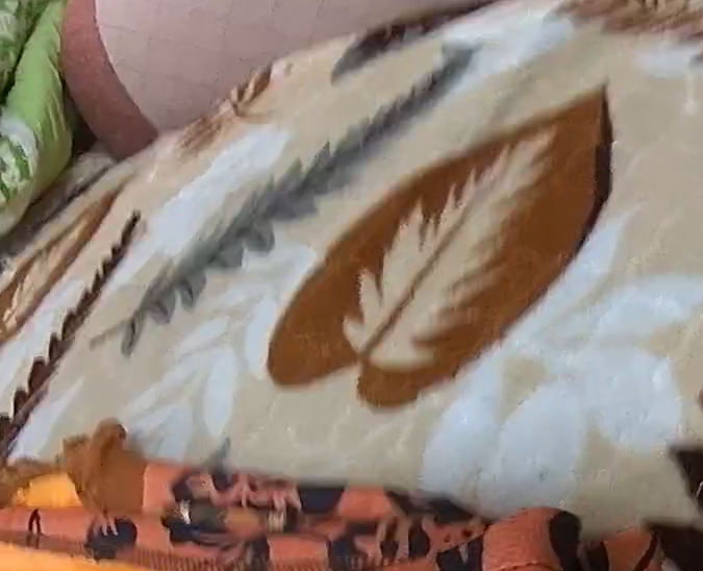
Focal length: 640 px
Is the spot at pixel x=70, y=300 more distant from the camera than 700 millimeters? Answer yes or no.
No.

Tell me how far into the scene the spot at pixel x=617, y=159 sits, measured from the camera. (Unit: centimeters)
23.1 centimeters.

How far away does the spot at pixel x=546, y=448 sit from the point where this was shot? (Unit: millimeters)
166 millimeters.

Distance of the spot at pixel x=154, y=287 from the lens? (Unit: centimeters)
34.7 centimeters.

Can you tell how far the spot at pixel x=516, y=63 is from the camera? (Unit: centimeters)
31.4 centimeters.

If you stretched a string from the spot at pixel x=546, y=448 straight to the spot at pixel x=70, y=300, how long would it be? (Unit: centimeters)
34.7 centimeters.

